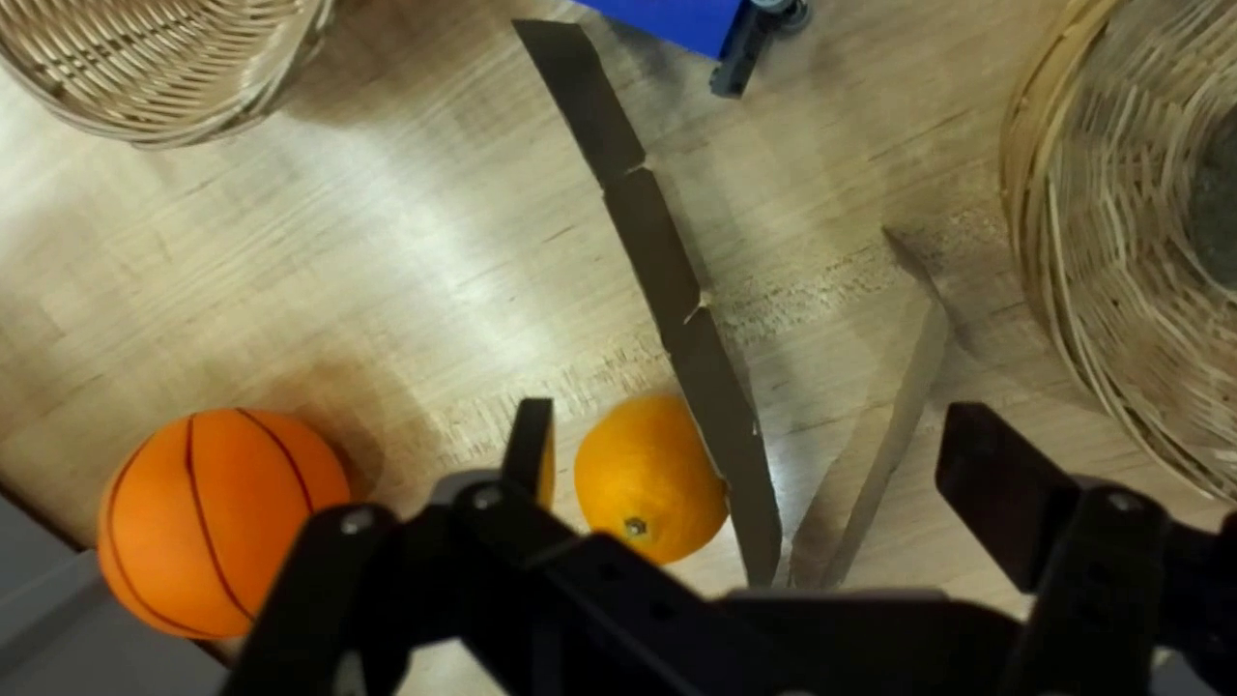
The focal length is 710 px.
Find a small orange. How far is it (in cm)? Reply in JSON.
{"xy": [650, 486], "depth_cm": 21.9}
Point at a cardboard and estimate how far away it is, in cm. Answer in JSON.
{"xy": [560, 49], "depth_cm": 21.1}
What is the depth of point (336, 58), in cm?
25.8
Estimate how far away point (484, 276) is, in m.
0.272
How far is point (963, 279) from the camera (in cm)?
22.9
